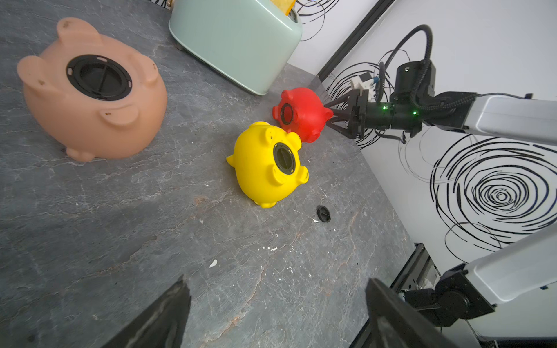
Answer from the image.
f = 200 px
**Question:** Would the gripper have to move left to line up with the mint-green toaster at <240, 35>?
a: Yes
b: No
**Answer:** a: Yes

**Question:** From the camera's view, is the gripper positioned to the right of the red piggy bank at <300, 112>?
a: No
b: Yes
**Answer:** a: No

